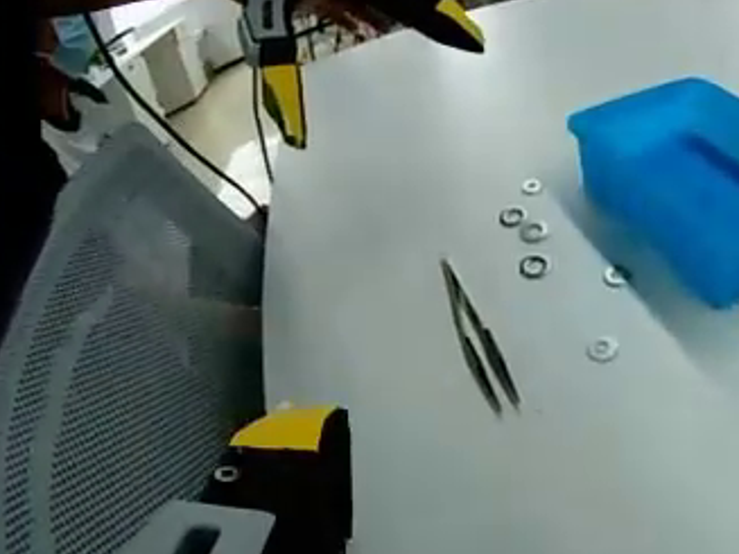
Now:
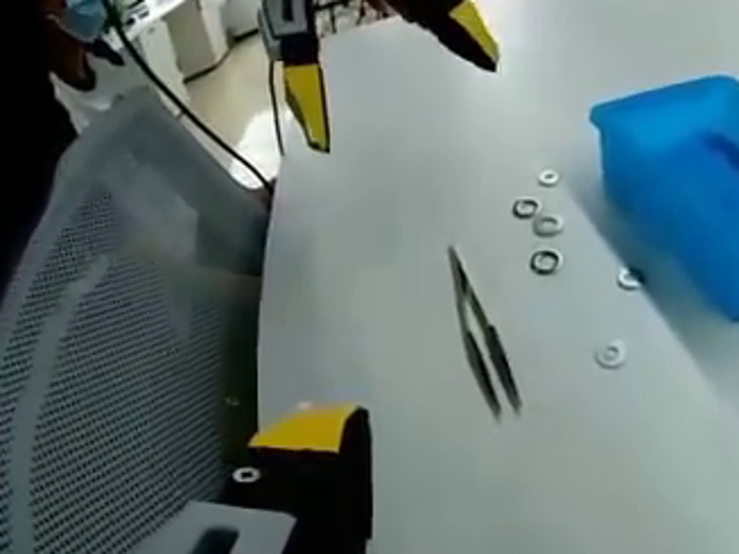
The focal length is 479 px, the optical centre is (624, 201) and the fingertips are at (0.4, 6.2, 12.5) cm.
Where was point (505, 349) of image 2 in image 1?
[501, 350]
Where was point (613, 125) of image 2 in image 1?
[591, 132]
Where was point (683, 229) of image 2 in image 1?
[663, 226]
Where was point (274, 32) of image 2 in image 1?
[255, 38]
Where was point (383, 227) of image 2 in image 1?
[374, 244]
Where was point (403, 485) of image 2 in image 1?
[398, 488]
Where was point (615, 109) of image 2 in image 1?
[592, 116]
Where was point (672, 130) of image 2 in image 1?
[648, 132]
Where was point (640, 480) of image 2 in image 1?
[637, 466]
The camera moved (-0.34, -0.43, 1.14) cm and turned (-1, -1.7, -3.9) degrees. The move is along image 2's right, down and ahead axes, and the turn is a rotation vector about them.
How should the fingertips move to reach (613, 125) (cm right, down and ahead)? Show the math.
In image 1: (591, 132)
Lens distortion: small
Without the rotation = (591, 132) rotated by (1, 1.7, 3.9) degrees = (610, 122)
Disparity in x = 610 − 613 = -3 px, too small to triangulate
Depth by eye ≈ 29.2 cm
Right of the camera = (x − centre x) × depth ÷ focal length = (613 − 624) × 29.2 ÷ 479 = -0.7 cm
Down from the camera = (y − centre y) × depth ÷ focal length = (125 − 201) × 29.2 ÷ 479 = -4.6 cm
Offset = (right, down, depth) − fingertips = (-0.7, -4.6, 29.2) − (0.4, 6.2, 12.5) = (-1.1, -10.8, 16.7) cm
Between the fingers? no
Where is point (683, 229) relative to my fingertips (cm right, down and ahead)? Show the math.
In image 1: (663, 226)
Lens distortion: small
Without the rotation = (663, 226) rotated by (1, 1.7, 3.9) degrees = (676, 221)
Disparity in y = 221 − 229 = -8 px, too small to triangulate
Depth by eye ≈ 25.9 cm
Right of the camera = (x − centre x) × depth ÷ focal length = (683 − 624) × 25.9 ÷ 479 = 3.2 cm
Down from the camera = (y − centre y) × depth ÷ focal length = (229 − 201) × 25.9 ÷ 479 = 1.5 cm
Offset = (right, down, depth) − fingertips = (3.2, 1.5, 25.9) − (0.4, 6.2, 12.5) = (2.8, -4.7, 13.4) cm
Between the fingers? no
